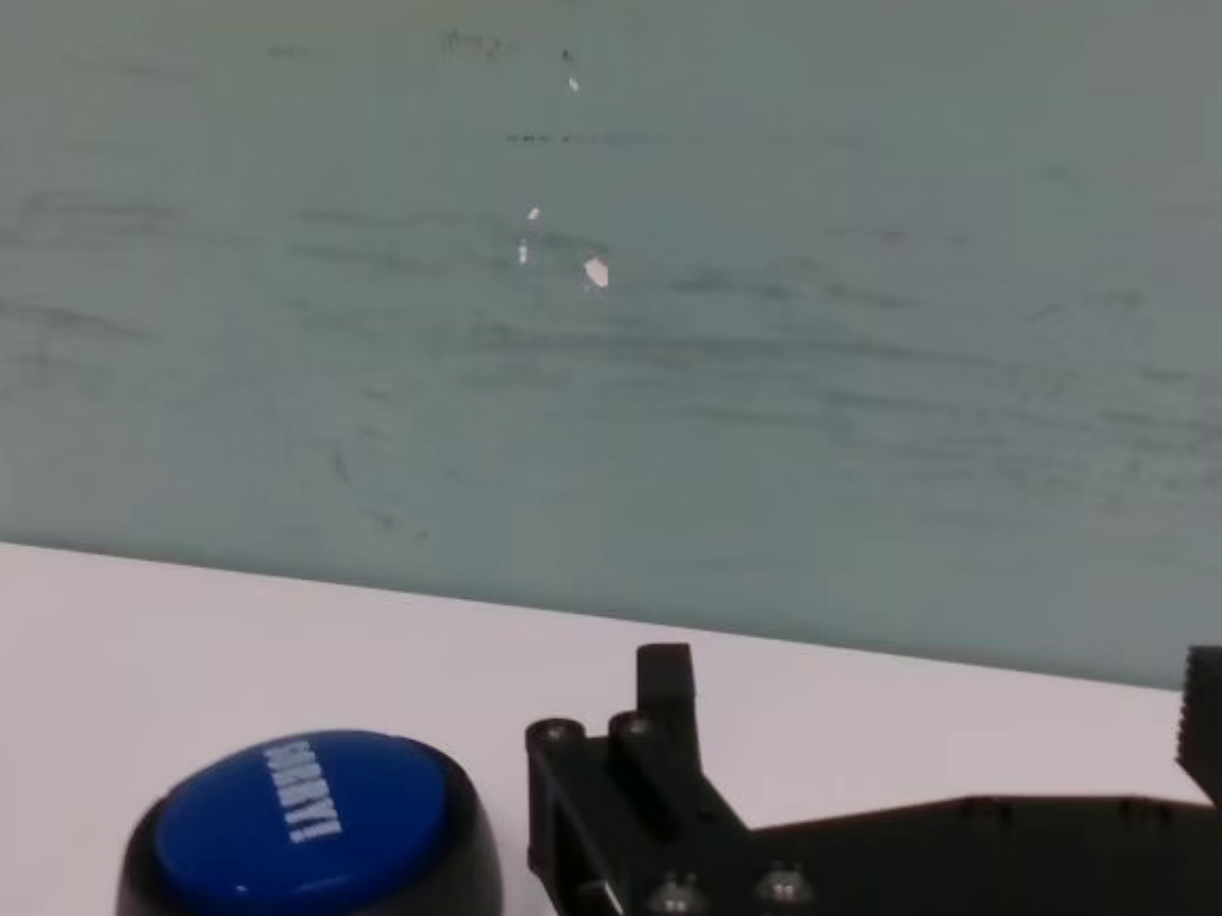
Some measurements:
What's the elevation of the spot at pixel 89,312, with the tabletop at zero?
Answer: 9.9 cm.
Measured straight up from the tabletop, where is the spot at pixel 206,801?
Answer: 3.8 cm.
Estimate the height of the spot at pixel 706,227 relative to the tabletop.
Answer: 13.8 cm.
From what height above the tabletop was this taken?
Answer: 20.5 cm.
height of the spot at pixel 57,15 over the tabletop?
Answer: 20.5 cm.
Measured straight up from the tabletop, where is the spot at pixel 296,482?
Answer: 3.8 cm.
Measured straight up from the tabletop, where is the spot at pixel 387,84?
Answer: 18.1 cm.
